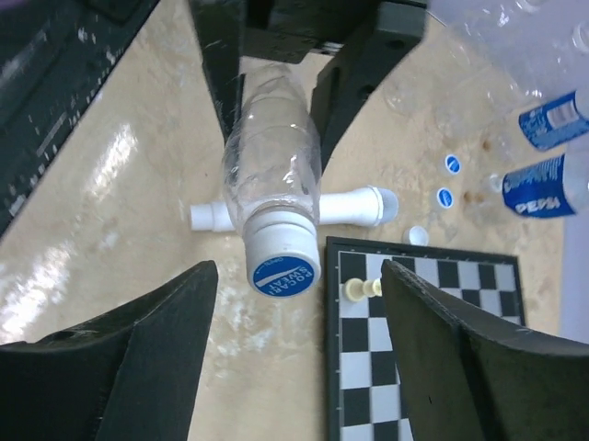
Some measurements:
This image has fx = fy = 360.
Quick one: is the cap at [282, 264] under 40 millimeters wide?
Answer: Yep
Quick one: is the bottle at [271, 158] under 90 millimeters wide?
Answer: Yep
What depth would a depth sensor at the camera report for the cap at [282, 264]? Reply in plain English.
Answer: By my estimate, the cap at [282, 264] is 138 millimeters from the camera.
